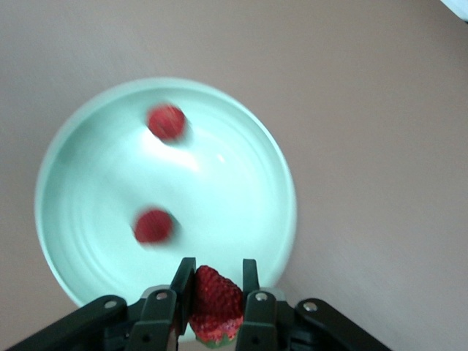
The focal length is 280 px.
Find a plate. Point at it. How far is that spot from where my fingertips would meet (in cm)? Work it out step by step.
Where the fingertips would meet: at (218, 285), depth ≈ 16.4 cm
Plate: at (221, 178), depth ≈ 24.3 cm
Ahead = object depth - fingertip depth = 24.3 - 16.4 = 7.9 cm
Right of the fingertips ≈ -0.2 cm
Down from the fingertips ≈ -6.2 cm
Total distance = √(ahead² + right² + down²) = √(7.9² + (-0.2)² + (-6.2)²) = 10.0 cm
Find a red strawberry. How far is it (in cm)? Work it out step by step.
Location: (166, 120)
Edges: (148, 122), (185, 122)
Span in the image = 185 - 148 = 37 px
Real span ≈ 2.9 cm
Distance from the camera = focal length · real span / span in the image = 280 · 2.9 / 37 = 21.9 cm
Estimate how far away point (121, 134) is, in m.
0.236
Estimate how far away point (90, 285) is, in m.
0.226
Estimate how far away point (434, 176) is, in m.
0.255
